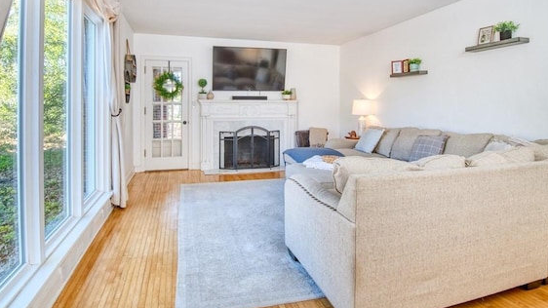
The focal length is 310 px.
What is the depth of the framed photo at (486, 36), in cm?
345.1
